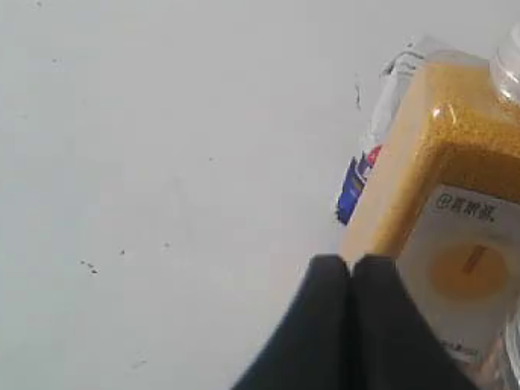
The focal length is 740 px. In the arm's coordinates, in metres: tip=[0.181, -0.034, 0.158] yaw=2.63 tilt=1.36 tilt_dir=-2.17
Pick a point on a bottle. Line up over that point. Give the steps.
Bottle: pixel (494, 198)
Spot straight below the gripper: below the image
Offset right in the image ≈ 0.078 m
Offset up in the image ≈ 0.122 m
Image right, in the arm's axes = (cos(yaw), sin(yaw)) = (cos(2.63), sin(2.63)) = (-0.872, 0.490)
Image up, in the arm's axes = (-sin(yaw), cos(yaw)) = (-0.490, -0.872)
Move = offset right × image right + offset up × image up = 0.078 × (-0.872, 0.490) + 0.122 × (-0.490, -0.872) = (-0.128, -0.068) m
New position = tip + move = (0.181, -0.034) + (-0.128, -0.068) = (0.053, -0.102) m
Distance to move = √((-0.128)² + (-0.068)²) = 0.145 m
Lined up before the move (within 0.02 m)? 0.145 ≥ 0.02, so no
